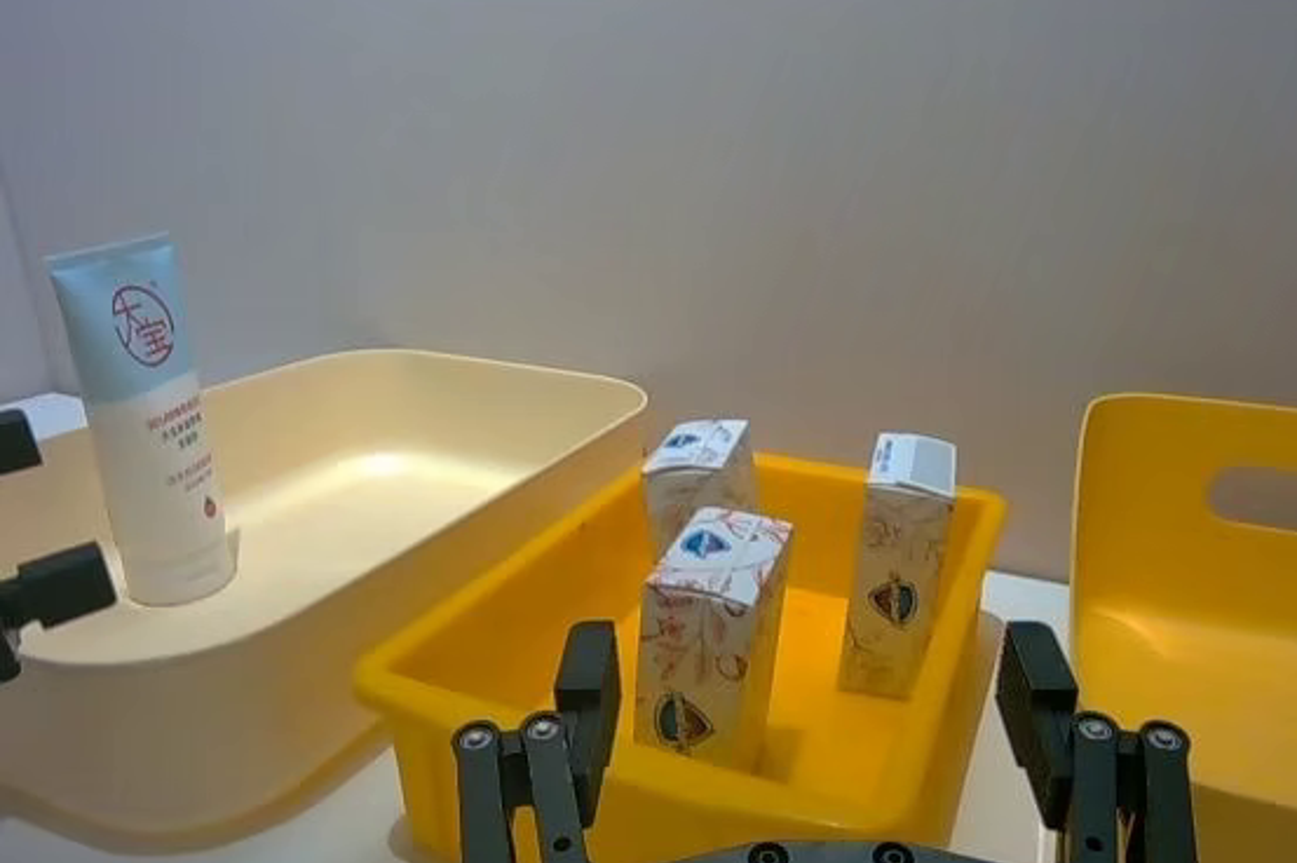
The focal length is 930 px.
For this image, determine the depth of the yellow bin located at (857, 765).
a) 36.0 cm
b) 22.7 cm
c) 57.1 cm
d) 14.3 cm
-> a)
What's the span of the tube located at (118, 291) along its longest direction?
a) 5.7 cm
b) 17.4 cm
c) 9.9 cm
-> b)
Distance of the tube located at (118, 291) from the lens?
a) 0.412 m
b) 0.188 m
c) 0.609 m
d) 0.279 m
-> a)
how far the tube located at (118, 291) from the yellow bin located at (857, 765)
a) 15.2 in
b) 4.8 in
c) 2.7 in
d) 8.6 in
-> a)
